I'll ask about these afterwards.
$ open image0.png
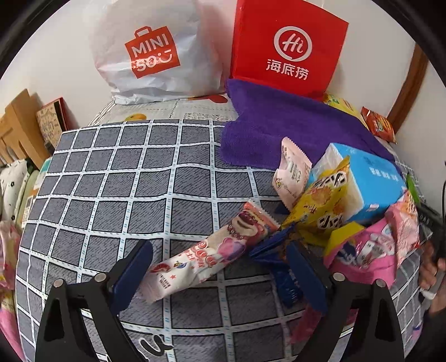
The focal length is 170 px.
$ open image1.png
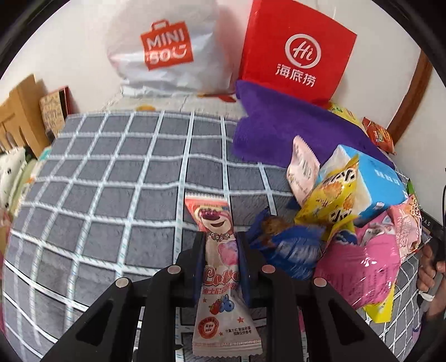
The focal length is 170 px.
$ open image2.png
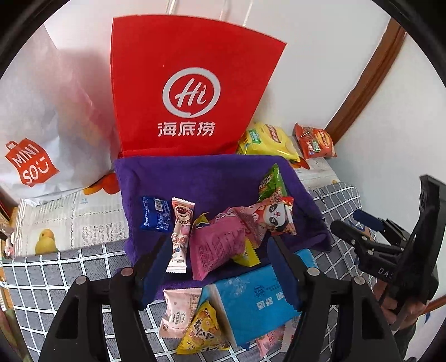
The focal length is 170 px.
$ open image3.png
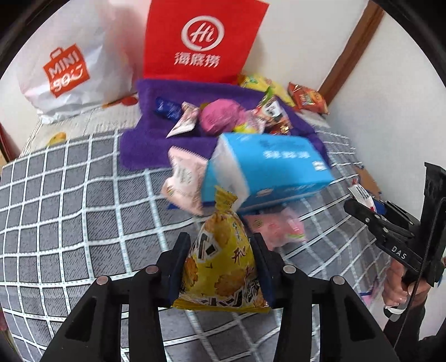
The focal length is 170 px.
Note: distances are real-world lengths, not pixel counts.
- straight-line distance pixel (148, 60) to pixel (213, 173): 27.9 cm
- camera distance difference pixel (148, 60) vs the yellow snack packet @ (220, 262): 17.0 cm
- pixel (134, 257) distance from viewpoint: 14.7 cm
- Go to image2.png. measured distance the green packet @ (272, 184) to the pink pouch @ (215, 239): 15.6 cm
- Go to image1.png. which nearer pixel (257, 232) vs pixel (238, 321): Pixel (238, 321)
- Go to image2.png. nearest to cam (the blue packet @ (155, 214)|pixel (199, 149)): The blue packet @ (155, 214)
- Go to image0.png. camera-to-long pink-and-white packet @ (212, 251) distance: 10.8 cm
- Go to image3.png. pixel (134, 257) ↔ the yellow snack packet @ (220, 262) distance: 11.6 cm
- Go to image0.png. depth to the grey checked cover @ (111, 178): 16.5 cm
